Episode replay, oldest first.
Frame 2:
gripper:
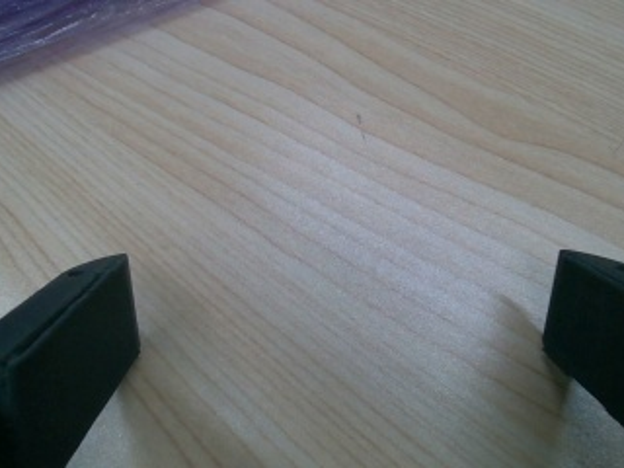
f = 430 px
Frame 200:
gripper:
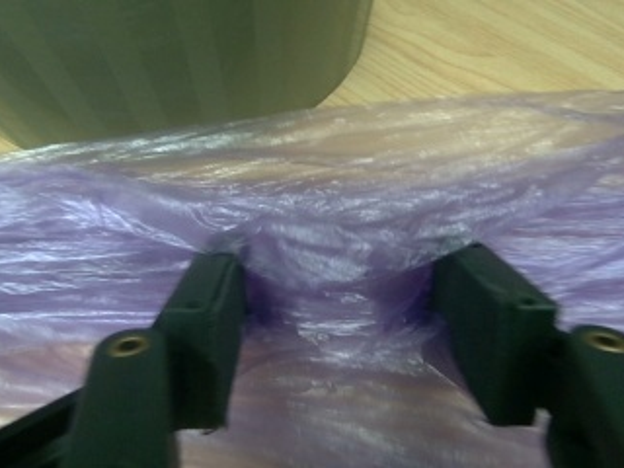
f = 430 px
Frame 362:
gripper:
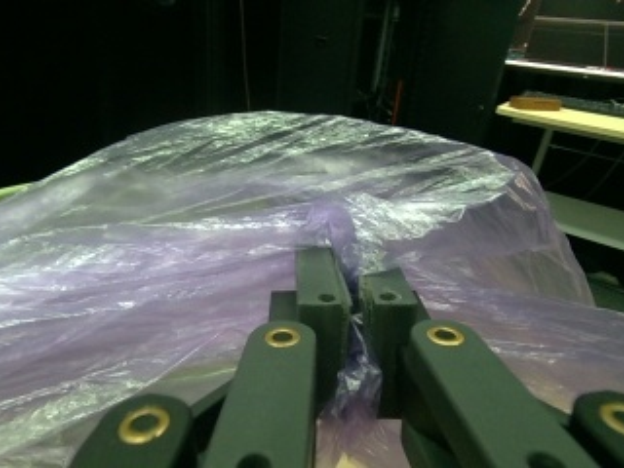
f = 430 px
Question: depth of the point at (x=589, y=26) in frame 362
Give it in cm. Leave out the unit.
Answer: 146.7

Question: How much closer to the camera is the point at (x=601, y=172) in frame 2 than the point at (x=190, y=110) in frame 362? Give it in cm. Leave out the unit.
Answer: 138.7

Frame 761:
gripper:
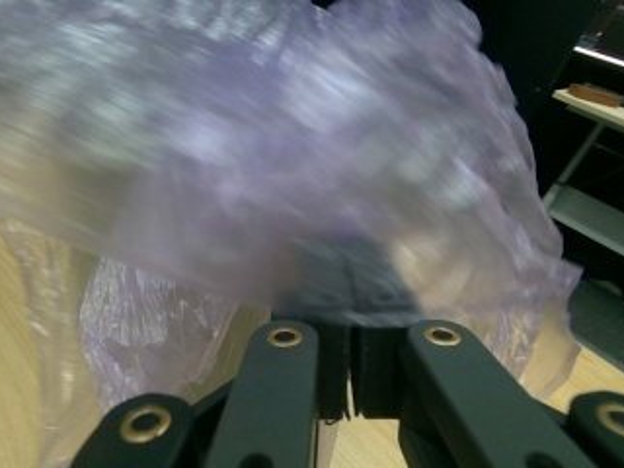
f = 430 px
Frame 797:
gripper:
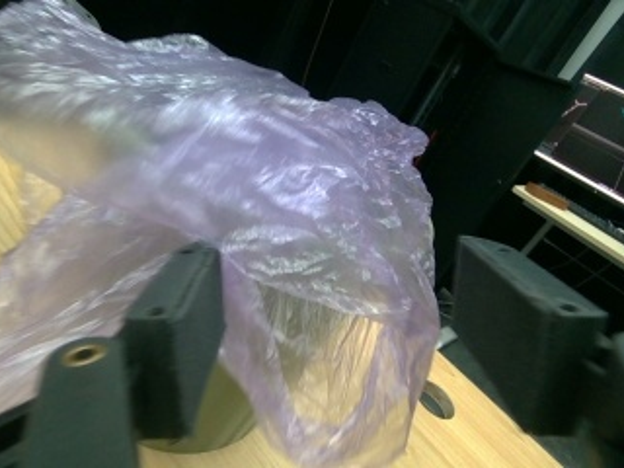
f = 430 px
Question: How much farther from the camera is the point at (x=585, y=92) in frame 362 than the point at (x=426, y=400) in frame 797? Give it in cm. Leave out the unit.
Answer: 108.2

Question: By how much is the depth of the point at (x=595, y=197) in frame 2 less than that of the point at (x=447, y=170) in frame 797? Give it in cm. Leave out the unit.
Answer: 179.4

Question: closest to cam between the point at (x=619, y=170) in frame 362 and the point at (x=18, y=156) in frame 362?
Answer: point at (x=18, y=156) in frame 362

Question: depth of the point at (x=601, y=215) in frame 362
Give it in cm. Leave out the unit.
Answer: 168.3

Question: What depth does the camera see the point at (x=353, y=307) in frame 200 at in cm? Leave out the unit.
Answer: 9.2

